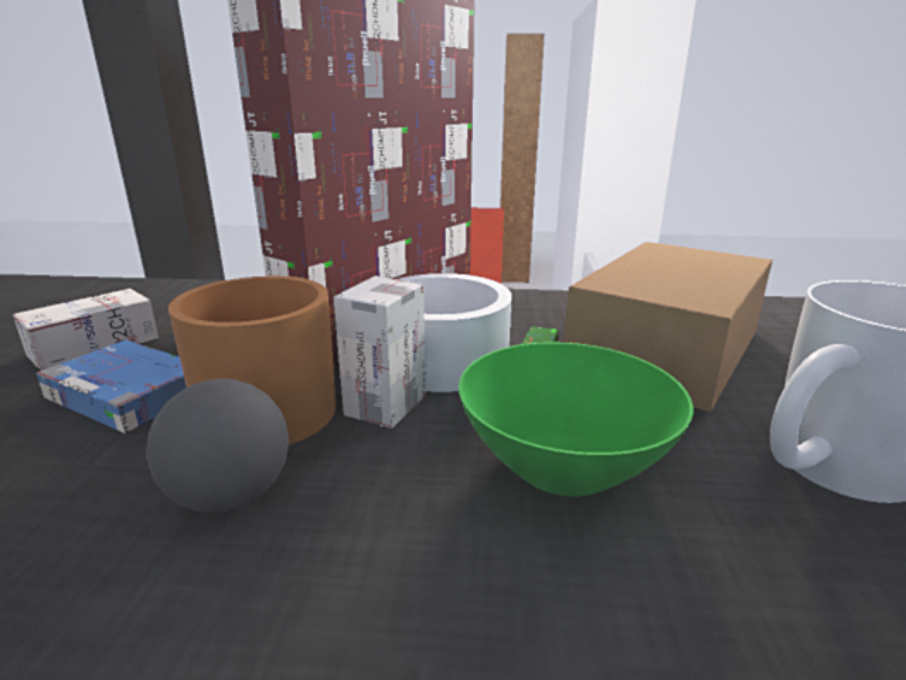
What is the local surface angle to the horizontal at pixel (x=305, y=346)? approx. 89 degrees
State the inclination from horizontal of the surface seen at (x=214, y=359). approx. 89 degrees
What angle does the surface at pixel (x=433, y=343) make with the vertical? approx. 0 degrees
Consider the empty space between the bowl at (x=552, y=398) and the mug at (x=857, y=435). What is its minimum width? approx. 0.030 metres
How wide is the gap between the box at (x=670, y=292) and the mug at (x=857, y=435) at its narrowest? approx. 0.032 metres
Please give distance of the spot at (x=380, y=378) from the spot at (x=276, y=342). approx. 0.058 metres
